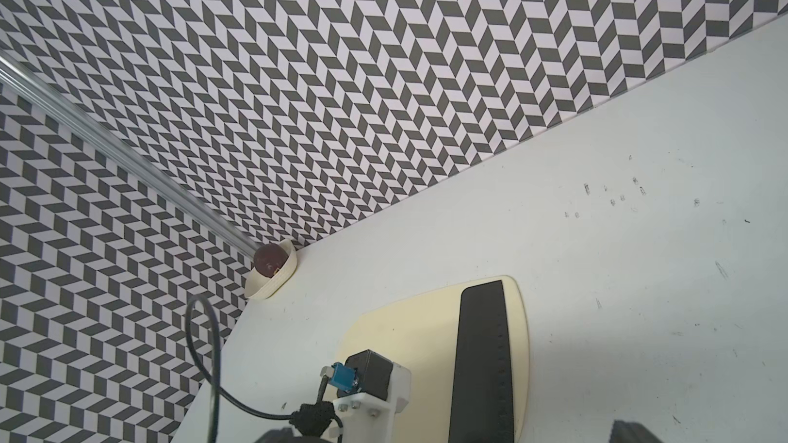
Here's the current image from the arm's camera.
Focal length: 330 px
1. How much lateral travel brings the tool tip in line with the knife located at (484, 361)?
0.068 m to the right to line up with the knife located at (484, 361).
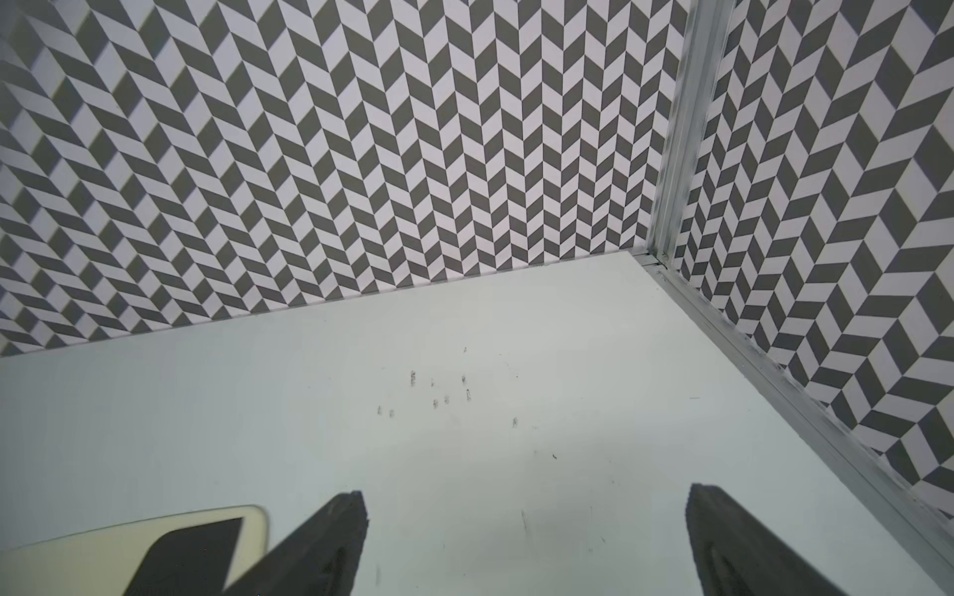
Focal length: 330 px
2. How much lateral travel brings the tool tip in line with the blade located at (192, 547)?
0.209 m to the left to line up with the blade located at (192, 547).
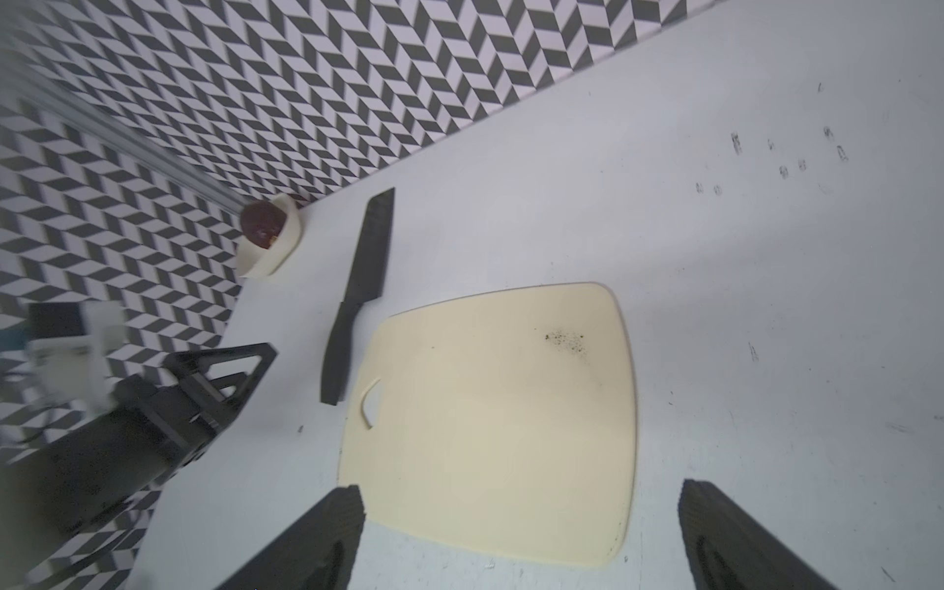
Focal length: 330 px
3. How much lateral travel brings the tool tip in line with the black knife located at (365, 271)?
0.150 m to the left to line up with the black knife located at (365, 271).
